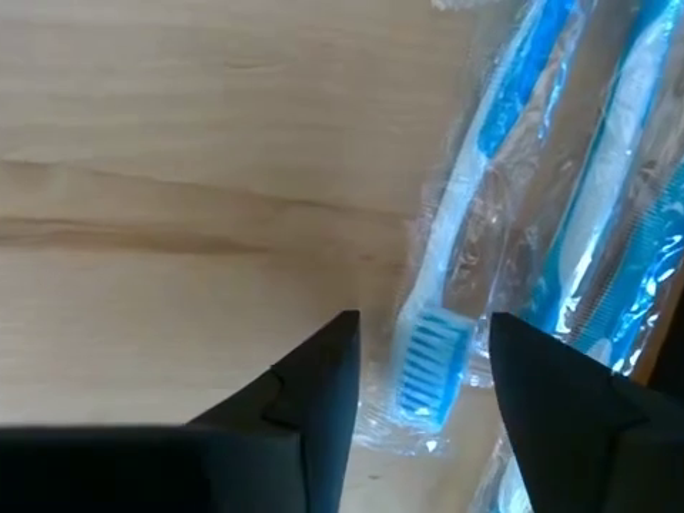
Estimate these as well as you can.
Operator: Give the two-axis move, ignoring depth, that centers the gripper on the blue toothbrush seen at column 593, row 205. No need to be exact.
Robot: 4cm to the right and 3cm up, roughly.
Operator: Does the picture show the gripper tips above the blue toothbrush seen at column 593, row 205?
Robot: No.
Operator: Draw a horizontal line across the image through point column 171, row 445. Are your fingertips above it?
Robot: Yes.
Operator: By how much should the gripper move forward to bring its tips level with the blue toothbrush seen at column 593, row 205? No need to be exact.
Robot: The blue toothbrush seen at column 593, row 205: 1cm.
